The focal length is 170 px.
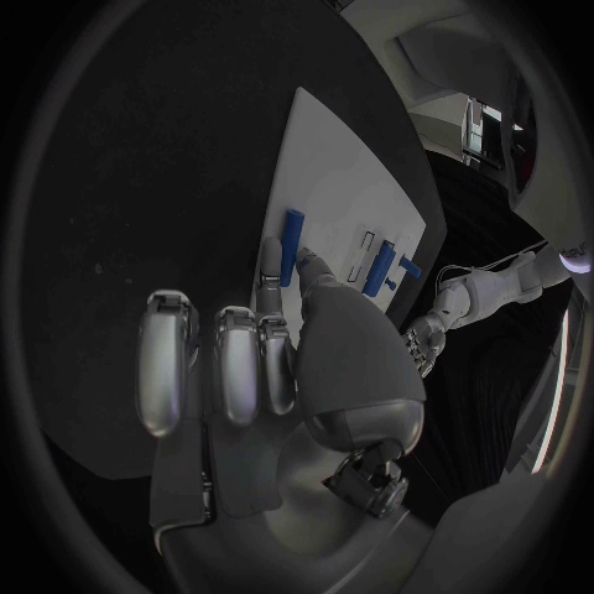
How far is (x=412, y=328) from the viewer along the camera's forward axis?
1.198 ft

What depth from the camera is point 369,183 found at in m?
0.155

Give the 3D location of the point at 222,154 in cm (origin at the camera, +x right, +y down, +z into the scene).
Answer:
(-4.2, -6.8, 8.0)

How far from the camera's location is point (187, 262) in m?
0.100

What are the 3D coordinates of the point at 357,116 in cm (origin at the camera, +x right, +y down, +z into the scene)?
(5.8, -13.1, 11.2)

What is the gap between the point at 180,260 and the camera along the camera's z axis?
0.315 ft

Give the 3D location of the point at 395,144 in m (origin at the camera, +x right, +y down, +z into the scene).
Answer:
(0.127, -0.151, 0.151)

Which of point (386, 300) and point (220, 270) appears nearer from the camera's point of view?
point (220, 270)

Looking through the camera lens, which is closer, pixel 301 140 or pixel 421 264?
pixel 301 140

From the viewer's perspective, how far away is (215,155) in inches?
3.10

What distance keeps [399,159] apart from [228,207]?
0.218m

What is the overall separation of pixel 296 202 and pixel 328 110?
0.219 ft

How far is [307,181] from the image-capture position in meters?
0.116

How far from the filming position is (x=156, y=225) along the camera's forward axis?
0.256 ft

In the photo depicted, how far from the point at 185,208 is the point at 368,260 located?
19.7 centimetres

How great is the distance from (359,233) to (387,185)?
0.070 meters

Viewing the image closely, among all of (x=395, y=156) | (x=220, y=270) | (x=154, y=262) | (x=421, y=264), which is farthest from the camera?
(x=421, y=264)

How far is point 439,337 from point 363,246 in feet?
1.072

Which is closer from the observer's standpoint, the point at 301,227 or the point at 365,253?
the point at 301,227

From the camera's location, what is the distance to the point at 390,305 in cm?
40.6

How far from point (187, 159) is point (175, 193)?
0.058 ft

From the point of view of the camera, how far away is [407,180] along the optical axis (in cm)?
19.6

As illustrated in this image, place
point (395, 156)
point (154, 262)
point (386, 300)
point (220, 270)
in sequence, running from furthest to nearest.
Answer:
point (386, 300) > point (395, 156) > point (220, 270) > point (154, 262)
